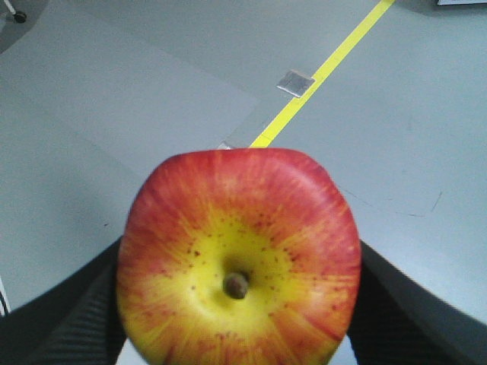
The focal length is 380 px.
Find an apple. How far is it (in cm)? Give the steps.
Position in the image: (239, 268)
Edge pixels: (119, 256), (360, 256)
Apparent size = 360 - 119 = 241 px
True size ≈ 6.3 cm
Depth = focal length · true size / apparent size = 380 · 6.3 / 241 = 9.9 cm
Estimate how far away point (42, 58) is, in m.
1.79
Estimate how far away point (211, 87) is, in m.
1.56
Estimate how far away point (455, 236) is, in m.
1.13
